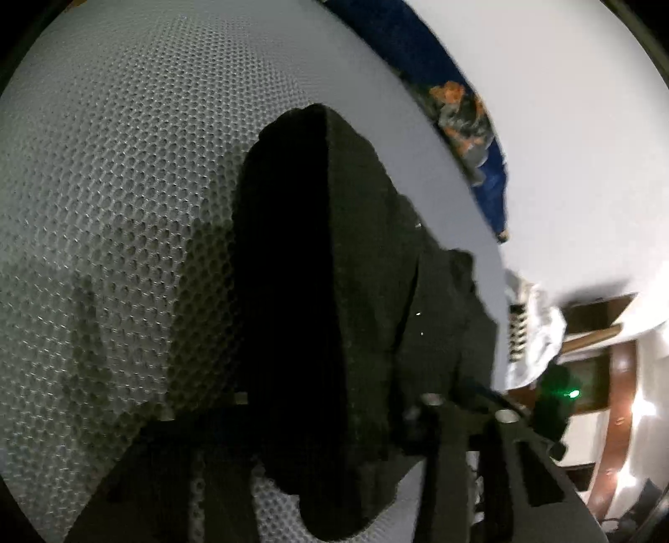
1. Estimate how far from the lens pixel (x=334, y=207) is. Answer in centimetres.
9.6 centimetres
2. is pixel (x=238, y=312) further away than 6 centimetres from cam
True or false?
true
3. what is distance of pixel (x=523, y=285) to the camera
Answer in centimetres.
105.3 centimetres
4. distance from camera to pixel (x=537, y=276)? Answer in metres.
1.061 metres
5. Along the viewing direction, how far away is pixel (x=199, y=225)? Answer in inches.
4.2 inches
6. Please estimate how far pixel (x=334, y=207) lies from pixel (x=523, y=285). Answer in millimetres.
1358 millimetres
